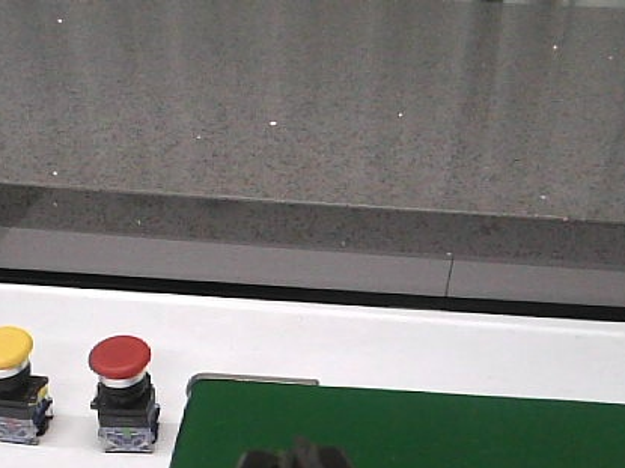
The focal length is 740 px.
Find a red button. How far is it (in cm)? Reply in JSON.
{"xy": [121, 357], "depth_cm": 46.1}
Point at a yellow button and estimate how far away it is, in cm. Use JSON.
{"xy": [3, 346], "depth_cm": 46.6}
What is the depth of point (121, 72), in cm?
80.0
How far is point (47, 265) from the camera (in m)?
0.649
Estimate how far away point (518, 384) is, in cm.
56.1
